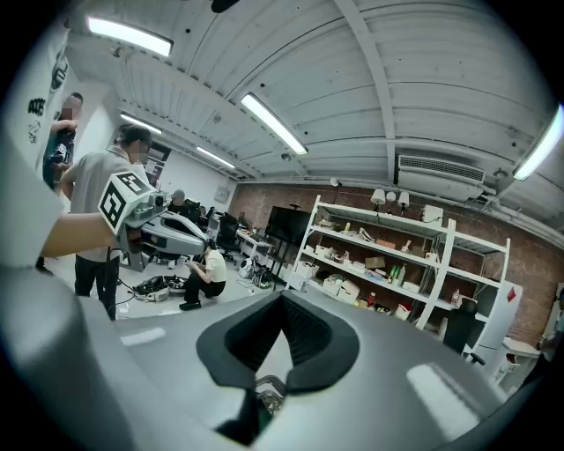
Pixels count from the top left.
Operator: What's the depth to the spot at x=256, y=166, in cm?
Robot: Approximately 384.0 cm.
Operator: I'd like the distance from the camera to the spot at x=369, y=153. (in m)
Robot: Looks like 1.762 m.
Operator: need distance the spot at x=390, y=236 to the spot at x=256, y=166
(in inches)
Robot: About 150.5 in, straight-line.
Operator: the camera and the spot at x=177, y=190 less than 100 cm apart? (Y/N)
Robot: N
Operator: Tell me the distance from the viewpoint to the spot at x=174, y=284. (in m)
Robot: That's 1.319 m.
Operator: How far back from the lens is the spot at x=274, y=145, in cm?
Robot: Close to 237.2 cm.
